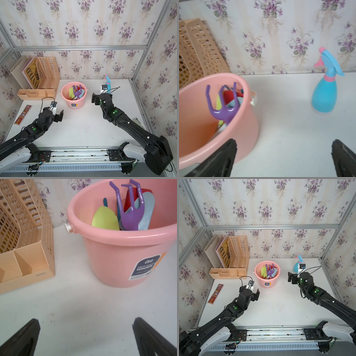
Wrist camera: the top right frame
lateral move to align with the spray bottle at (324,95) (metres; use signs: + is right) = +0.131
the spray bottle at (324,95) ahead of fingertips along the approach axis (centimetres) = 20.9
